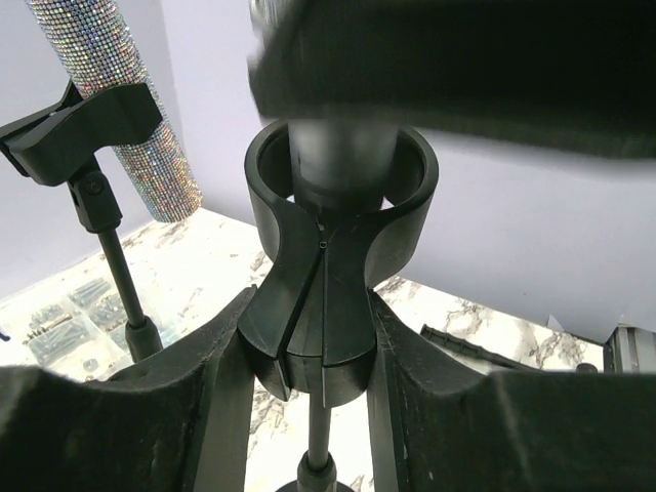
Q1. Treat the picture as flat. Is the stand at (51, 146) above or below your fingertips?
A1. above

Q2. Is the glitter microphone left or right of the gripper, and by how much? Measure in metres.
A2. left: 0.12

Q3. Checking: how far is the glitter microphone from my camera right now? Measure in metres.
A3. 0.21

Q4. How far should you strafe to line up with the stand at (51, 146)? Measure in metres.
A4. left: 0.14

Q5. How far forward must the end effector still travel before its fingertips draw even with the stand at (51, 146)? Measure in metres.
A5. 0.09

